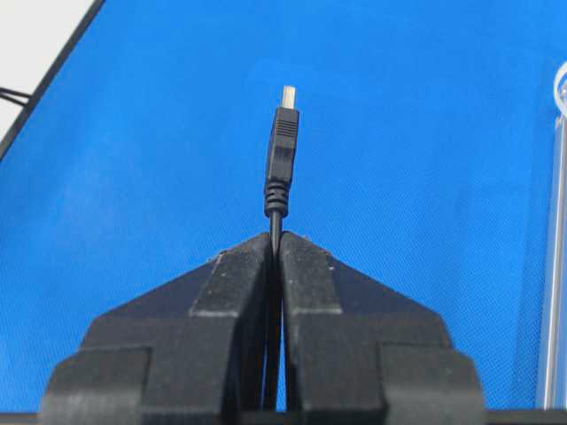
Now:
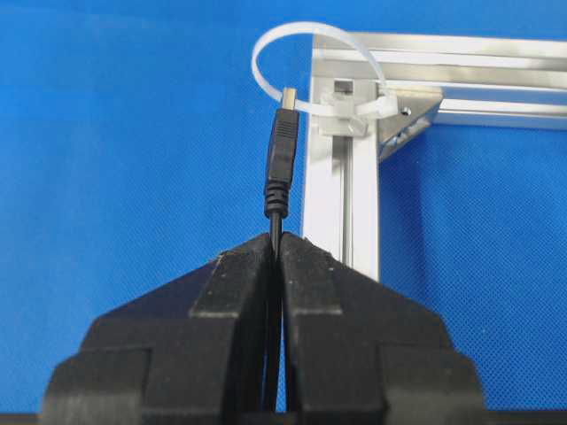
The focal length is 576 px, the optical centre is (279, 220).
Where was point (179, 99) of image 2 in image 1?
[437, 93]
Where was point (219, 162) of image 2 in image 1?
[473, 155]
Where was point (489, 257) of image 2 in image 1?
out of view
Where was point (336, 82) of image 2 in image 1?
out of view
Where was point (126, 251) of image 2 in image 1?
[386, 218]
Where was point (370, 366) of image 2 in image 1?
on the gripper
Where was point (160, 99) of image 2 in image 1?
[420, 90]
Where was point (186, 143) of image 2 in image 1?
[443, 133]
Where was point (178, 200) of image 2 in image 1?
[434, 182]
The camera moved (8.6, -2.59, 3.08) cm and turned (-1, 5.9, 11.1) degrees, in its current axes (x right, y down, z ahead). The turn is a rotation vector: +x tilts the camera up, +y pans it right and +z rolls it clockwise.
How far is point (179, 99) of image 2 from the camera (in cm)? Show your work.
In image 1: (437, 93)
Lens distortion: small
With the camera's turn undone = (437, 93) rotated by (1, -5.9, -11.1) degrees = (348, 63)
Disparity in x = 348 - 179 = 169 px
Pixels from centre = 348 - 279 = 69 px
Depth = (focal length · move right - pixels from centre · move ahead) / disparity = (576 · 8.6 - 69 · 3.08) / 169 = (4953.6 - 212.52) / 169 = 4741.08 / 169 = 28.1 cm
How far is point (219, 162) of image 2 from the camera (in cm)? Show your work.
In image 1: (473, 155)
Lens distortion: small
With the camera's turn undone = (473, 155) rotated by (1, -5.9, -11.1) degrees = (393, 117)
Disparity in x = 393 - 219 = 174 px
Pixels from centre = 393 - 279 = 114 px
Depth = (focal length · move right - pixels from centre · move ahead) / disparity = (576 · 8.6 - 114 · 3.08) / 174 = (4953.6 - 351.12) / 174 = 4602.48 / 174 = 26.5 cm
